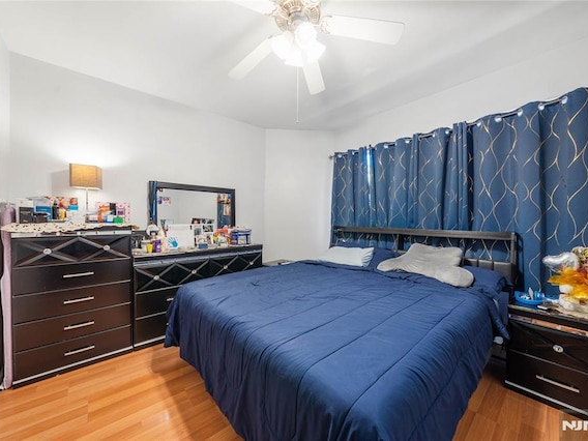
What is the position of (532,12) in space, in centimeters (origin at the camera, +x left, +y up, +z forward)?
(-158, 138, 170)

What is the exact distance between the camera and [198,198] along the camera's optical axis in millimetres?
3404

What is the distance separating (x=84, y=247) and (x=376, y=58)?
2.93 m

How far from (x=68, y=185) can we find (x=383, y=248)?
3376 millimetres

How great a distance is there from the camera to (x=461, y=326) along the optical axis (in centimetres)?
140

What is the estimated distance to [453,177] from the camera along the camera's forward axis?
8.46ft

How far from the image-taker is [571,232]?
6.40 ft

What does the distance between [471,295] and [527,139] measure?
55.6 inches

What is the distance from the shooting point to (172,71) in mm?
2441

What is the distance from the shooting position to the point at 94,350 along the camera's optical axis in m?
2.21

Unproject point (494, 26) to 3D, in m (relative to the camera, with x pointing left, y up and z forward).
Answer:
(-1.42, 1.38, 1.82)

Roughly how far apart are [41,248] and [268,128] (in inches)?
121

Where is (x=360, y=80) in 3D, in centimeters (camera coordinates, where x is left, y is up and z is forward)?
(-66, 139, 255)

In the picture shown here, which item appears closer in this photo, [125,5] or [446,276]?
[125,5]

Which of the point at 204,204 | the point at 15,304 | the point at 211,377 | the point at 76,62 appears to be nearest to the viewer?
the point at 211,377

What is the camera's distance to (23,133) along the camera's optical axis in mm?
2267

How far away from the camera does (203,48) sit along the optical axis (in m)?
2.08

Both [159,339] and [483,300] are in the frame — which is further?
[159,339]

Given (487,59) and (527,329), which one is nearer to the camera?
(527,329)

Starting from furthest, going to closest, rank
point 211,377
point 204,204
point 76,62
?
point 204,204, point 76,62, point 211,377

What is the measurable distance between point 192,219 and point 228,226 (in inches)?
19.9

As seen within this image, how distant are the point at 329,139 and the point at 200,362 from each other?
135 inches

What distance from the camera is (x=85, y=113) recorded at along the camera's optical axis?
8.44 ft
